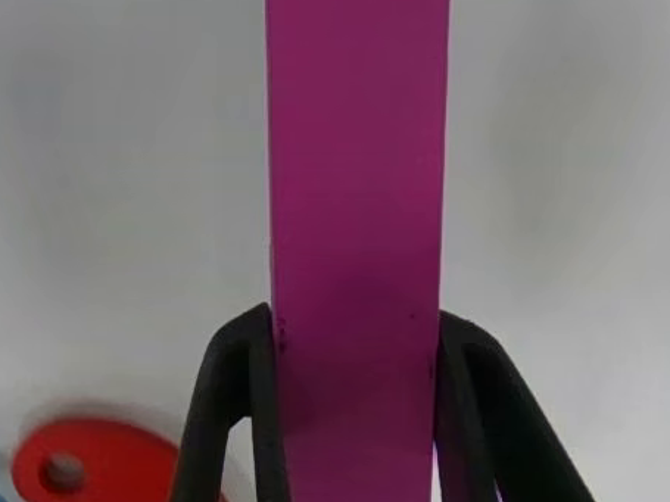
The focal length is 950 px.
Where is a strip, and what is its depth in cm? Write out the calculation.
Location: (357, 125)
Edges: (273, 323), (438, 323)
Span in pixels = 438 - 273 = 165 px
True span ~ 2.1 cm
Depth = focal length * true span / span in pixels = 950 * 2.1 / 165 = 12.1 cm
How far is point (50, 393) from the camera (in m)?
0.194
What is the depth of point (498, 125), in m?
0.178
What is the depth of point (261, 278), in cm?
18.7
